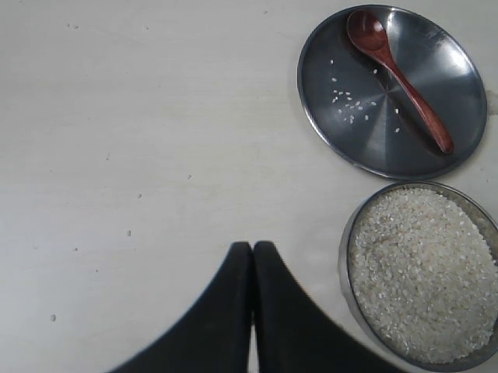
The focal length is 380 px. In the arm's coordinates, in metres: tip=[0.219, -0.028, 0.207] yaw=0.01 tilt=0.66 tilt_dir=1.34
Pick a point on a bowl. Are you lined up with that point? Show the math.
Bowl: pixel (342, 265)
Where the gripper would land if it went straight down: (202, 275)
Gap right in the picture ≈ 0.101 m
Gap up in the picture ≈ 0.008 m
Picture right, in the arm's axes = (cos(yaw), sin(yaw)) = (cos(0.01), sin(0.01)) = (1.000, 0.010)
Picture up, in the arm's axes = (-sin(yaw), cos(yaw)) = (-0.010, 1.000)
Move = gap right * picture right + gap up * picture up = 0.101 * (1.000, 0.010) + 0.008 * (-0.010, 1.000) = (0.101, 0.009) m
Target = tip + move = (0.219, -0.028) + (0.101, 0.009) = (0.320, -0.019) m
Length of the move = sqrt(0.101^2 + 0.009^2) = 0.101 m
Lined up (within 0.02 m)? 0.101 >= 0.02, so no
